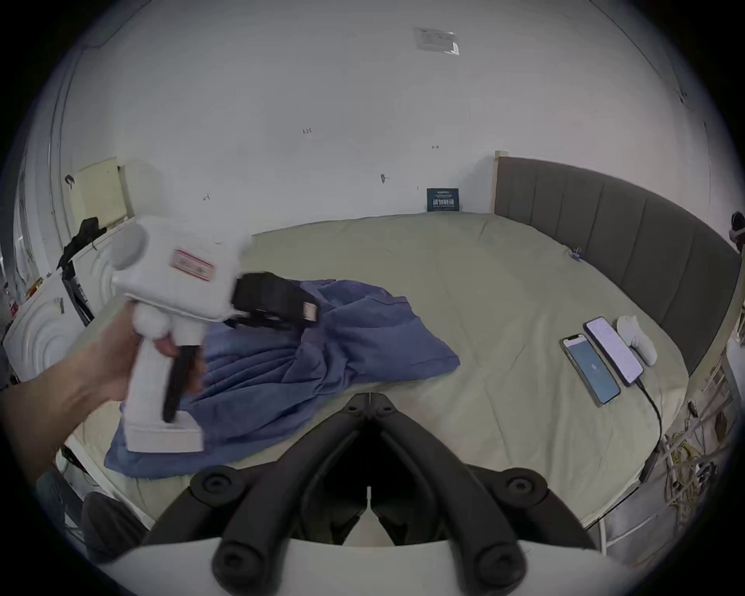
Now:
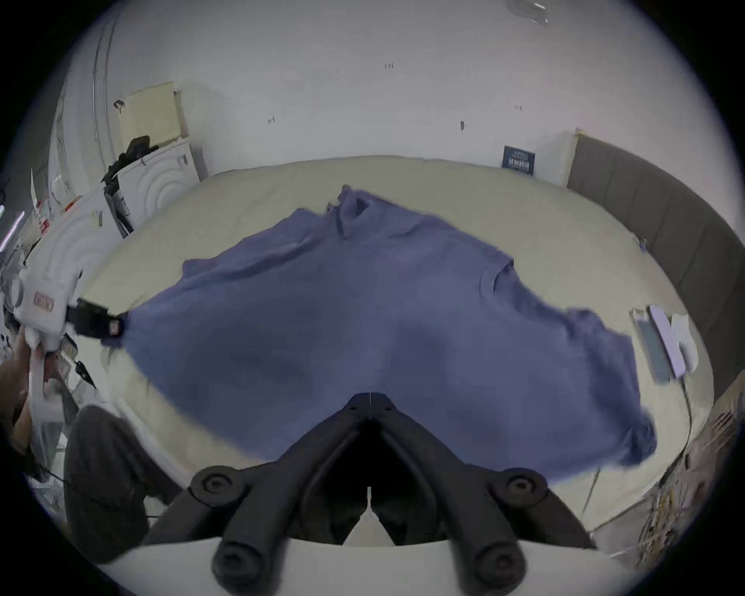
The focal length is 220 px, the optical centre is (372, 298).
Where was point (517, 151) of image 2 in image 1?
[440, 190]
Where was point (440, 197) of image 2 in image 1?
[356, 273]
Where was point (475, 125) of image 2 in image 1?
[395, 175]
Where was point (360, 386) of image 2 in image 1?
hidden
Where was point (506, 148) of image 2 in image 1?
[429, 190]
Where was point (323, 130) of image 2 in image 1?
[255, 205]
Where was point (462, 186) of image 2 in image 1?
[380, 251]
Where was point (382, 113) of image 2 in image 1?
[306, 181]
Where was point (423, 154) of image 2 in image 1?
[350, 214]
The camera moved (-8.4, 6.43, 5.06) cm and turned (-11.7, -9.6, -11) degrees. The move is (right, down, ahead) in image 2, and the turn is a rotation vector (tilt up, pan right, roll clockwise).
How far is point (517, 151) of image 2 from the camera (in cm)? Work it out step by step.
Match in image 1: (440, 190)
Lens distortion: too large to triangulate
Estimated depth ~ 75.0 cm
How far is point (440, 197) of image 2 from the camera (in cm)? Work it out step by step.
Match in image 1: (356, 273)
Lens distortion: too large to triangulate
Estimated depth ~ 44.5 cm
